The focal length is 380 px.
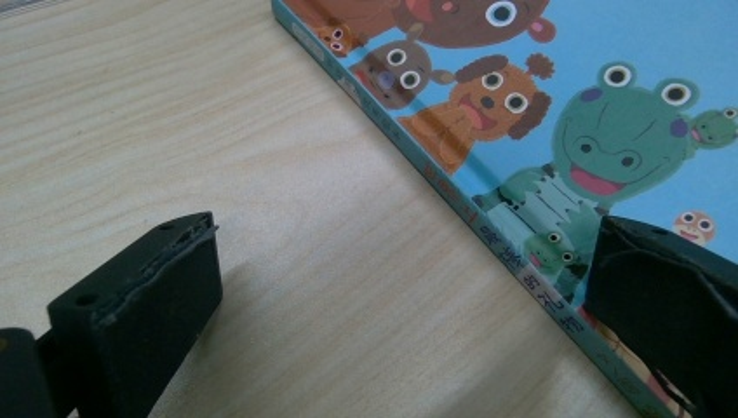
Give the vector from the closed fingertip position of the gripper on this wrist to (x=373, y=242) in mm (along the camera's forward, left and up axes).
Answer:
(-4, 8, -2)

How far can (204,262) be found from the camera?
0.079 metres

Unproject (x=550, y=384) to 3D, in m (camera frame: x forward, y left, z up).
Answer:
(0.095, -0.046, -0.044)

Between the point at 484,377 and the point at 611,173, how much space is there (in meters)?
0.062

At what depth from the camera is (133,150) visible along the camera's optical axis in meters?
0.116

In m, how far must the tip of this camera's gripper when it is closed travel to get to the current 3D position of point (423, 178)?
0.020

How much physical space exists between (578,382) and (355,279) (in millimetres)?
63

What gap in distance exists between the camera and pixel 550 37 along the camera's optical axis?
111mm

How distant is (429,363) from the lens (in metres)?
0.095

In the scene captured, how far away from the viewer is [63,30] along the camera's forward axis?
0.137 metres

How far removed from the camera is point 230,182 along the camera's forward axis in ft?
0.375

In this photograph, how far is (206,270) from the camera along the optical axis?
80 millimetres

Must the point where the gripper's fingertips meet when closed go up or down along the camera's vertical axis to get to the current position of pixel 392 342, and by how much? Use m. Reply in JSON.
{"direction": "down", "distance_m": 0.027}

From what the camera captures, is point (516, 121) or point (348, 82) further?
point (348, 82)

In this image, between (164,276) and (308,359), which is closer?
(164,276)

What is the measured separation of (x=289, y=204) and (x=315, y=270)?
22 mm

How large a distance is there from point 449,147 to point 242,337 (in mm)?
74

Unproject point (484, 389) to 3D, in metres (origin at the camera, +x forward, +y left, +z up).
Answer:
(0.093, -0.029, -0.045)

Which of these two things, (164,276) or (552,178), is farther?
(552,178)

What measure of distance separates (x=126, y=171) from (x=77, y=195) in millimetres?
14

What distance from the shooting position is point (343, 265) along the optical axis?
0.105 metres

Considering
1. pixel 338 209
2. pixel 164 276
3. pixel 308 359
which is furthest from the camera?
pixel 338 209

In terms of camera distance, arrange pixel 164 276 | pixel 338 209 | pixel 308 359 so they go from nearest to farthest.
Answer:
pixel 164 276
pixel 308 359
pixel 338 209

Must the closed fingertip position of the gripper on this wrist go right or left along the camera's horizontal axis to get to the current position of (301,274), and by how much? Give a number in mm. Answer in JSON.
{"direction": "left", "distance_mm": 28}

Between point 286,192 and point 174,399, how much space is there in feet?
0.196

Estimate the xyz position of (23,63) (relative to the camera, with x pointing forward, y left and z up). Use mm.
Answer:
(128, 118, 50)

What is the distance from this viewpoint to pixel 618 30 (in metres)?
0.107
